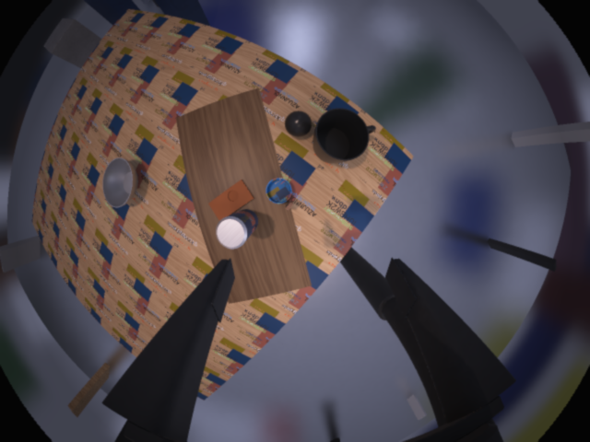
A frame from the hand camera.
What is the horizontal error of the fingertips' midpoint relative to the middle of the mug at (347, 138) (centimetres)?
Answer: roughly 17 centimetres
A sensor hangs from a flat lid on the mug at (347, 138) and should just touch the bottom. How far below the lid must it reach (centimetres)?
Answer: roughly 9 centimetres
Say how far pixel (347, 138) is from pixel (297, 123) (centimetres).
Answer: roughly 12 centimetres
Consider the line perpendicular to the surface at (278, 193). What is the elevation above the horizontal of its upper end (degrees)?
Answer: roughly 90 degrees
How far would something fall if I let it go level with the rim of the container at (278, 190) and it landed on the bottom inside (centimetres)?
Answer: roughly 2 centimetres
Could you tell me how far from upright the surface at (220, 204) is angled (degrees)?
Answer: roughly 90 degrees
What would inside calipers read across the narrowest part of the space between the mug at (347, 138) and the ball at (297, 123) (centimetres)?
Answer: roughly 1 centimetre
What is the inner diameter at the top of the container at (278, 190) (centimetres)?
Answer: roughly 5 centimetres
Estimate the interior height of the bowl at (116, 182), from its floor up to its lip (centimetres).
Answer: roughly 5 centimetres
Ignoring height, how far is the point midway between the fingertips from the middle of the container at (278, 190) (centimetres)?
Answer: roughly 5 centimetres
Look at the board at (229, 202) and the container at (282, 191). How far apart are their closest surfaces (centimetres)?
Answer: roughly 3 centimetres
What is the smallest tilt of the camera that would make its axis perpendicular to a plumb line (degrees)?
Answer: roughly 81 degrees
